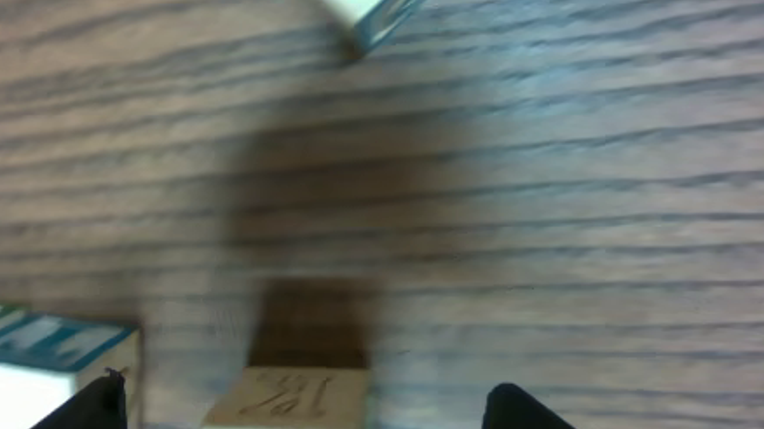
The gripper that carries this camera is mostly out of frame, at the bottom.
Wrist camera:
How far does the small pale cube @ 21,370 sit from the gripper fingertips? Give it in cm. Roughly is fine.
6
